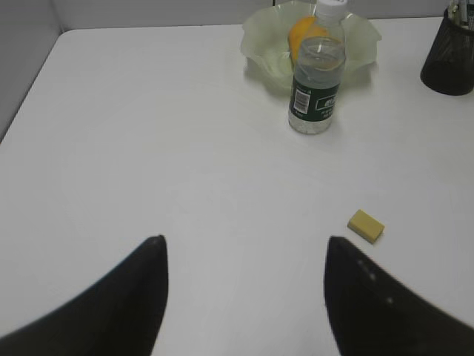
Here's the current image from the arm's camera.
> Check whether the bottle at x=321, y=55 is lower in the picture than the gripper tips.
No.
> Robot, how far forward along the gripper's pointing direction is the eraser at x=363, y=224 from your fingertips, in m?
Something like 0.236 m.
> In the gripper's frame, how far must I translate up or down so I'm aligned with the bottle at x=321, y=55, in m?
Go 0.044 m up.
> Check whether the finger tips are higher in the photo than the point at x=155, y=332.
Yes.
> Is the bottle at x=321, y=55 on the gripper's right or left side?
The bottle at x=321, y=55? right.
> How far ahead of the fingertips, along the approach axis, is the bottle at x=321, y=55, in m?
Roughly 0.325 m.
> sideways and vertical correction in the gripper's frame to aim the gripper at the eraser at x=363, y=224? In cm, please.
Go 12.7 cm right and 11.8 cm down.
